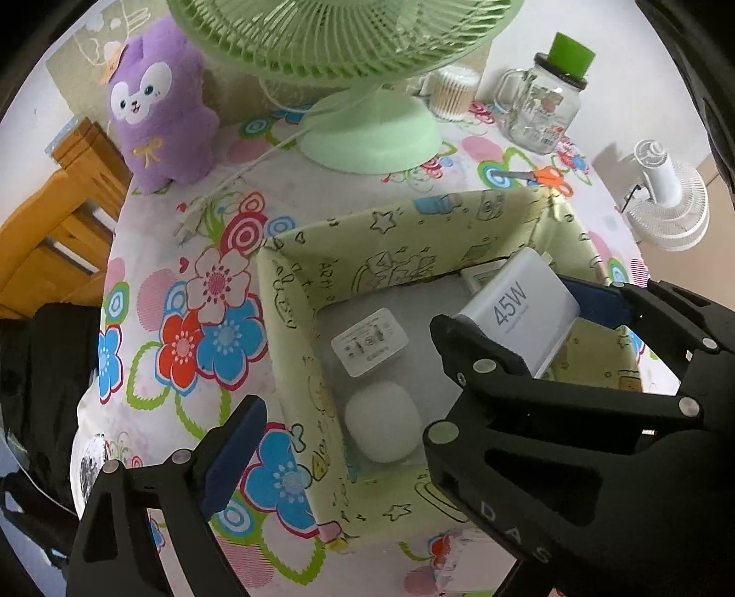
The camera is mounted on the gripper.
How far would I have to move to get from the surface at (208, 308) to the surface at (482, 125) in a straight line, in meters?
0.402 m
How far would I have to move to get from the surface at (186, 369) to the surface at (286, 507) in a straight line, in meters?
0.141 m
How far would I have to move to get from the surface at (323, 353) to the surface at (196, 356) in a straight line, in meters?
0.115 m
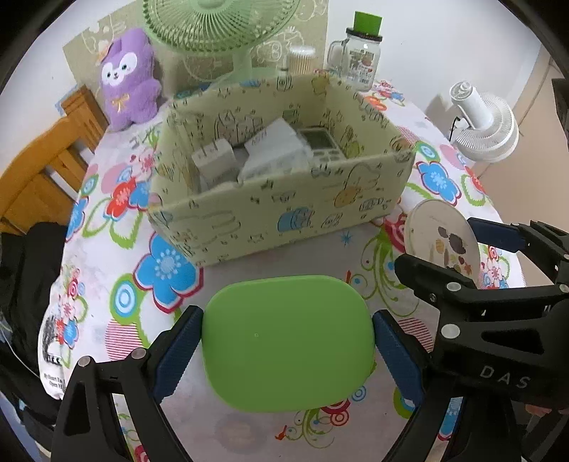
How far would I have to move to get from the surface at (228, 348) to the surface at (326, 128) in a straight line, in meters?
0.264 m
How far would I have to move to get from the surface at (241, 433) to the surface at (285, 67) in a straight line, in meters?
0.630 m
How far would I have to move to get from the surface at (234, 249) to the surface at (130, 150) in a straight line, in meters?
0.305 m
